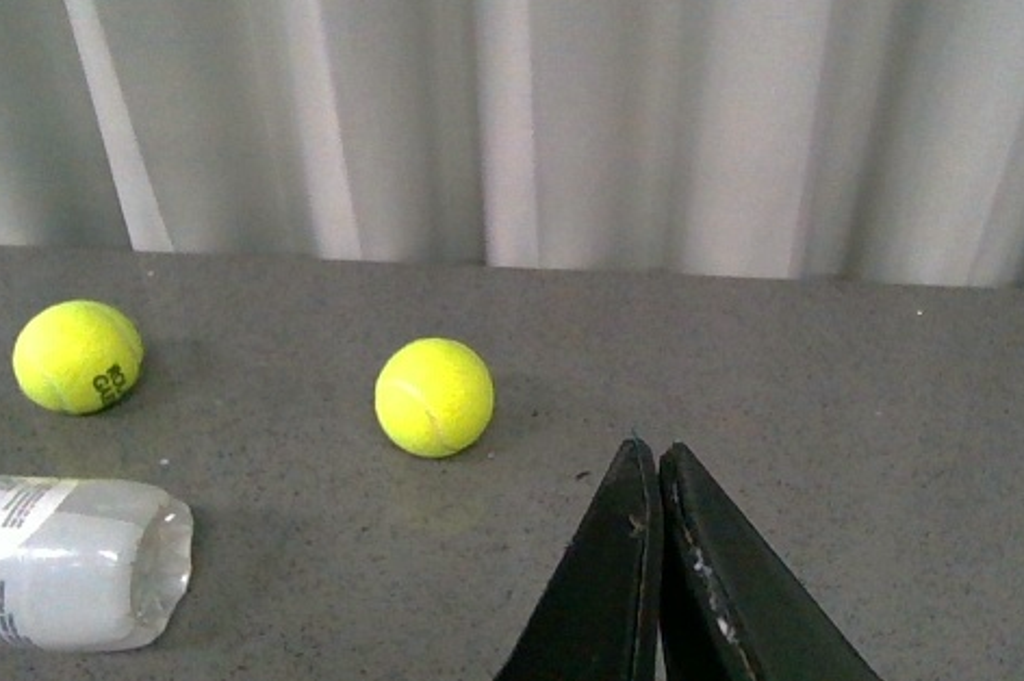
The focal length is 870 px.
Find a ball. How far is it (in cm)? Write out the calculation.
Position in the image: (79, 350)
Opposite edges: (78, 300), (78, 413)
Span in pixels = 413 − 300 = 113 px
Actual span ≈ 6.9 cm
Distance from the camera = focal length × actual span ÷ span in pixels = 870 × 6.9 ÷ 113 = 53.1 cm
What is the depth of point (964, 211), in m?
0.66
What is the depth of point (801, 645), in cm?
6.8
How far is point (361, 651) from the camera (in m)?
0.39
